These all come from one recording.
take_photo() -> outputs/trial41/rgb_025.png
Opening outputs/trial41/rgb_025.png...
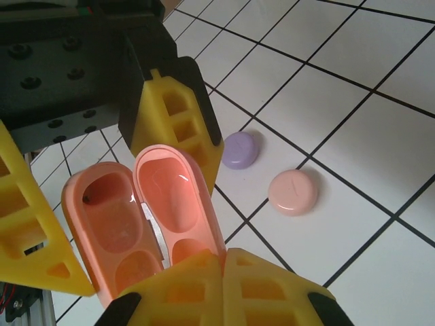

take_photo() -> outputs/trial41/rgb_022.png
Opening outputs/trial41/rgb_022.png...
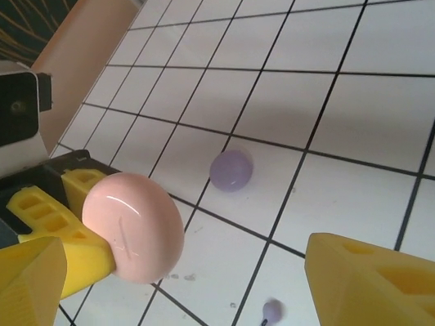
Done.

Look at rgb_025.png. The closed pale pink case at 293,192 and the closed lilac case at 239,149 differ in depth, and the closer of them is the closed pale pink case.
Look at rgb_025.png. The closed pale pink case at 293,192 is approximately 4.8 cm in width.
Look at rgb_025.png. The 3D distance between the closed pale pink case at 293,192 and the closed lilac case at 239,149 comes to 8.8 cm.
